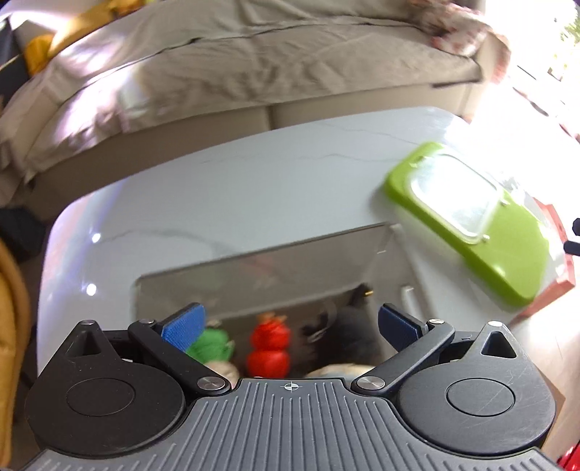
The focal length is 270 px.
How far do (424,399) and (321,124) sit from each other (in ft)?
2.069

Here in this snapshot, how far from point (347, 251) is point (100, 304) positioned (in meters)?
0.421

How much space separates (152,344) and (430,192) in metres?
0.489

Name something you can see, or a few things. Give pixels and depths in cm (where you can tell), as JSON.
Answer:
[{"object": "clear bin", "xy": [261, 275]}, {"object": "red toy", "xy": [270, 348], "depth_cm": 30.6}, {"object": "green knitted doll", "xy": [212, 346], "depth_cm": 31.3}, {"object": "dark plush", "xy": [348, 333], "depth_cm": 33.8}, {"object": "white marble counter", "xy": [254, 203], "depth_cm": 48.0}, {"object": "lime-green lid", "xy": [471, 214], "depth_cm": 41.2}]

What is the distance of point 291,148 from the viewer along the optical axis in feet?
1.819

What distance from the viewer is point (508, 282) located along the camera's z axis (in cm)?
33.6

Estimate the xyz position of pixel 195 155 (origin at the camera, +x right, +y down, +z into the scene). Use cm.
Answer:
(-21.3, -18.8, 56.5)

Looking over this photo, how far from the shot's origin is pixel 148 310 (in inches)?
9.93

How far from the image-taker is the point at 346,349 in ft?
1.062

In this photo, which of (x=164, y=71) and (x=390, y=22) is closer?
(x=164, y=71)

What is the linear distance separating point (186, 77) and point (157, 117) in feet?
0.576

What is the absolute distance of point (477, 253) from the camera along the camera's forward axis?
1.212ft

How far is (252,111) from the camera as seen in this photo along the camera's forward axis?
0.918 meters

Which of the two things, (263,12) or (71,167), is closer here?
(71,167)

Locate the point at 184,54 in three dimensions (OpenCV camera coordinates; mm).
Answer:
(-437, -770, 870)

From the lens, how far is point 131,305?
383mm

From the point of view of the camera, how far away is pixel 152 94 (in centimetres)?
75.9

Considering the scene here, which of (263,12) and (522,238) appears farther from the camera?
(263,12)
